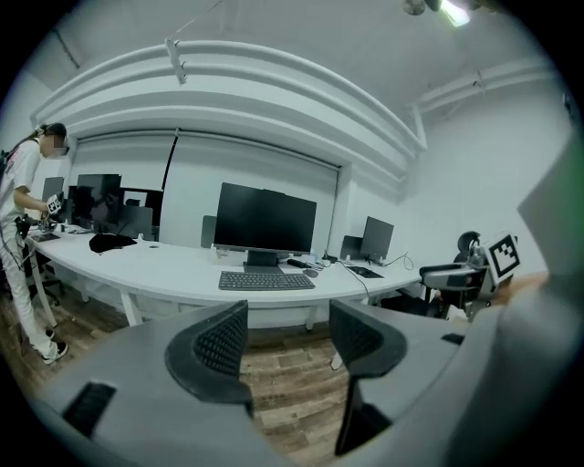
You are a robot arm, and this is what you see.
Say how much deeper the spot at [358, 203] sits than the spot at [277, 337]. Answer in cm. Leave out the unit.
34
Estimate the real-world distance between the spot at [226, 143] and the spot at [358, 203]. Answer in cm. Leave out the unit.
151
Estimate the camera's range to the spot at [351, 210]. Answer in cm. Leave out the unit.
138
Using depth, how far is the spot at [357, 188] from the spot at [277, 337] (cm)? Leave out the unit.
175
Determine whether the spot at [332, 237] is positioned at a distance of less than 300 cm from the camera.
Yes
